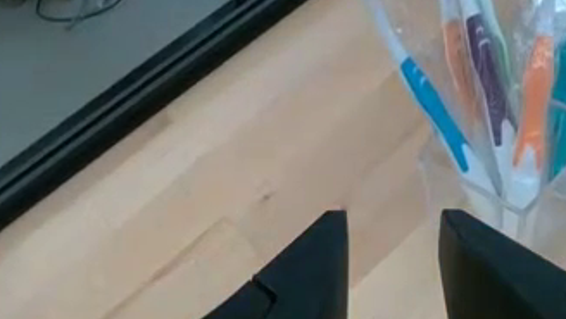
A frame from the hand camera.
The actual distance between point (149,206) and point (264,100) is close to 10.6 cm.
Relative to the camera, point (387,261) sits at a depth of 30.4 cm.
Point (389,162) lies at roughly 33.8 cm from the camera.
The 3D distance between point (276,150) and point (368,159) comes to 6.2 cm.
